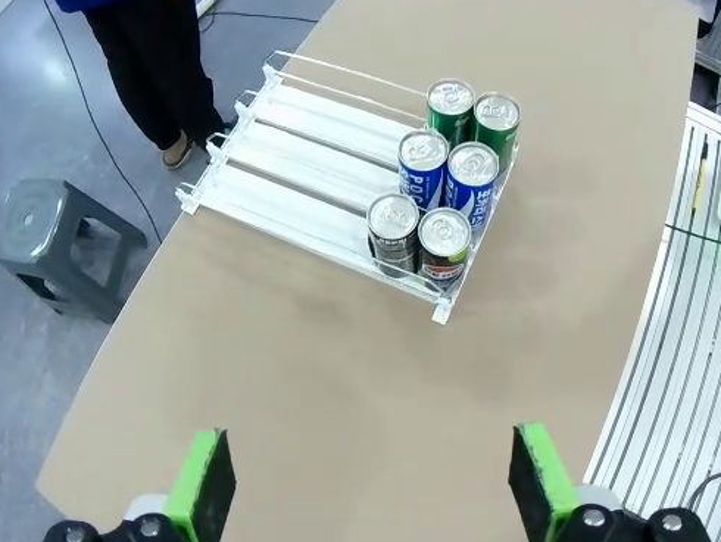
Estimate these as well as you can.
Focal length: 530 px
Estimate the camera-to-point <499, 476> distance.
roughly 21.2in
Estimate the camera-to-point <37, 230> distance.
roughly 50.0in
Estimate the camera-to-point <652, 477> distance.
roughly 24.7in
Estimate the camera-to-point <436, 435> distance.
roughly 22.1in
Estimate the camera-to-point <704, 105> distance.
roughly 66.4in
